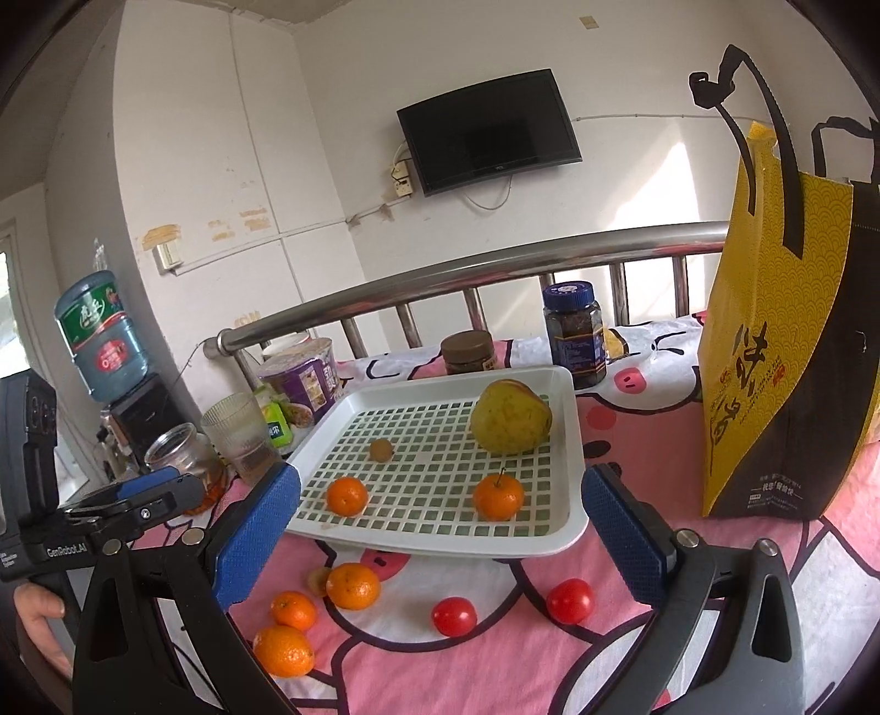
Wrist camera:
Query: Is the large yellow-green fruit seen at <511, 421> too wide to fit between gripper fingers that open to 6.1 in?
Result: No
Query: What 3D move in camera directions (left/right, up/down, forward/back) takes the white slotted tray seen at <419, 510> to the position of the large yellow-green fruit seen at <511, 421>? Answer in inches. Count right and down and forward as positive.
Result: 3.1, -3.1, 0.1
